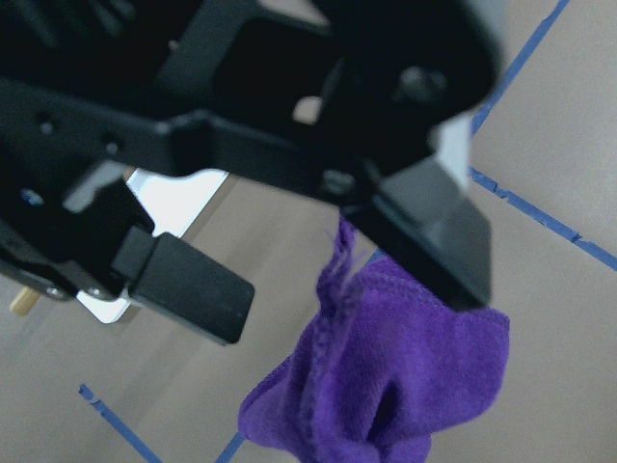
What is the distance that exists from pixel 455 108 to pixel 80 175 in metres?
0.085

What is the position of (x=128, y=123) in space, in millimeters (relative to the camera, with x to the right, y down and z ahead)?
(-30, -18, 74)

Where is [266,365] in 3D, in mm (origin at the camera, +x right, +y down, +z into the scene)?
(-41, 128, 422)

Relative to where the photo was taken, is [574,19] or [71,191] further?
[574,19]

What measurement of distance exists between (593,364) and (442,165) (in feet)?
1.243

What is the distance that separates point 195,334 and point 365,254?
18.5cm

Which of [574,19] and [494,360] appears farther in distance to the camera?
[574,19]

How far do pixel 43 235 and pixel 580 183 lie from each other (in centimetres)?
41.9

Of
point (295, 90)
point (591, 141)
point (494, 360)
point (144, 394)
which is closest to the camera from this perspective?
point (295, 90)

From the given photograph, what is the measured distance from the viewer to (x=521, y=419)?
1.227 ft

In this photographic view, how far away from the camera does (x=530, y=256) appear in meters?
0.393

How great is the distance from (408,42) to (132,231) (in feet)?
0.401

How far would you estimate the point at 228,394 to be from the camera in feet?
1.389

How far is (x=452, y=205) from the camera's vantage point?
0.092m

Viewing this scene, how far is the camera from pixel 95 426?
44.2 centimetres

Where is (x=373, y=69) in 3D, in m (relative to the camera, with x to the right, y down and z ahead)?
(0.009, -0.023, 0.064)

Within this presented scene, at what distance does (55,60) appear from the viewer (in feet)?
0.247

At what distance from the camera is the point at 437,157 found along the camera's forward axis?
0.262ft

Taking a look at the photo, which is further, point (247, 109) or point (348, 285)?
point (348, 285)

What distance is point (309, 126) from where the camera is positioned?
7.8 centimetres

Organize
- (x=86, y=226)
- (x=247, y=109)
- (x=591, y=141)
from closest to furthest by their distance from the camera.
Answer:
1. (x=247, y=109)
2. (x=86, y=226)
3. (x=591, y=141)

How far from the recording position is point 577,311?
379 millimetres

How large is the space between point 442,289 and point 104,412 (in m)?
0.449
